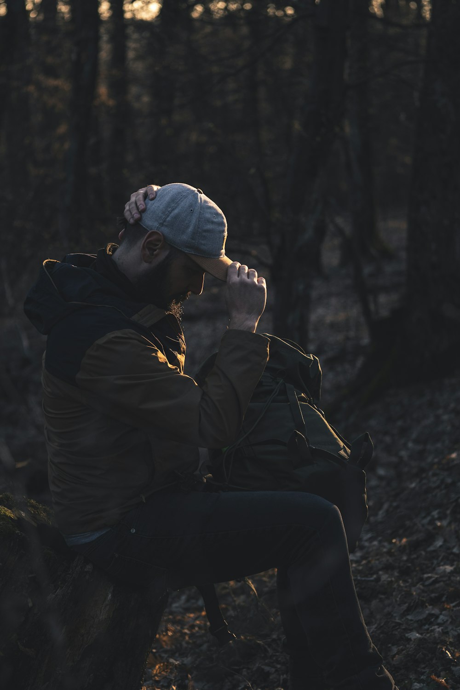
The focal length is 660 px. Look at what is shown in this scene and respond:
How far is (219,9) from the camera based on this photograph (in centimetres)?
775

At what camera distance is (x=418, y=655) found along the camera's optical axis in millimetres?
3414

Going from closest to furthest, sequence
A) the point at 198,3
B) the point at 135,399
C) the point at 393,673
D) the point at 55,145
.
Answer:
the point at 135,399, the point at 393,673, the point at 198,3, the point at 55,145

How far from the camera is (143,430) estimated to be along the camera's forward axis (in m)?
2.69

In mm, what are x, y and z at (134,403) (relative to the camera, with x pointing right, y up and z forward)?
(-367, -226, 2537)

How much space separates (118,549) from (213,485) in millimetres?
516

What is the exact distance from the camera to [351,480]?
9.72 feet

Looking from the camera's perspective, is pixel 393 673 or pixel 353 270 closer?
pixel 393 673

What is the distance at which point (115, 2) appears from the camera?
855 centimetres

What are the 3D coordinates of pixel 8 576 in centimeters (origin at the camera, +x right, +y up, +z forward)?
(-96, -100, 284)

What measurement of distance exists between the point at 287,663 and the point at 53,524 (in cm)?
154

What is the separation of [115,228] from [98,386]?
6375mm

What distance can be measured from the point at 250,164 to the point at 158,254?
631 centimetres

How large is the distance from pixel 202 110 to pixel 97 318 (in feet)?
30.5

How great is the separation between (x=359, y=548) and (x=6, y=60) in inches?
390

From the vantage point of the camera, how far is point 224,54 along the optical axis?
14297 mm

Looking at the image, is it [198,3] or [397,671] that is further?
[198,3]

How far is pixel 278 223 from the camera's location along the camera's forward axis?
7.14 m

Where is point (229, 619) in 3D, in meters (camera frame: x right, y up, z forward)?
(0.00, -1.83, 4.39)

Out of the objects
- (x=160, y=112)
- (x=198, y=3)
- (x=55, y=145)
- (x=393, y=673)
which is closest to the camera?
(x=393, y=673)

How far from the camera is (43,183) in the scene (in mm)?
12867

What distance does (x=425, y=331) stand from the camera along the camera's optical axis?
295 inches
